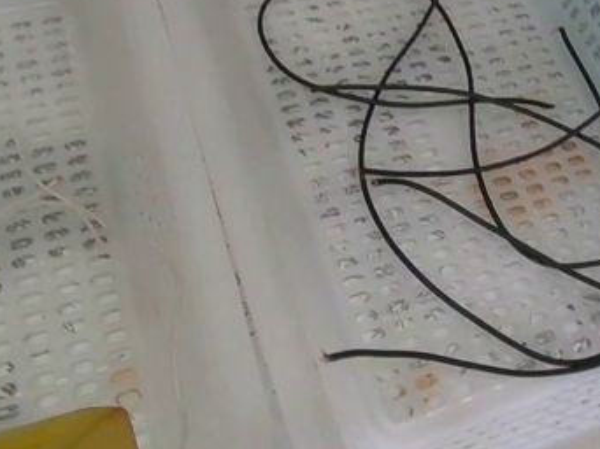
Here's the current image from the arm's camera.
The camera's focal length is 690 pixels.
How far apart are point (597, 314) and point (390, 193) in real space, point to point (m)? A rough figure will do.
0.12 m

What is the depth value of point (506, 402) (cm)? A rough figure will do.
31 cm

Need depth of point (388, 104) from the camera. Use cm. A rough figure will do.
37 cm

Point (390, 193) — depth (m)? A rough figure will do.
0.36 m

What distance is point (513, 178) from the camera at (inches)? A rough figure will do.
14 in

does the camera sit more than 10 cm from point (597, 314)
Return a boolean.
True

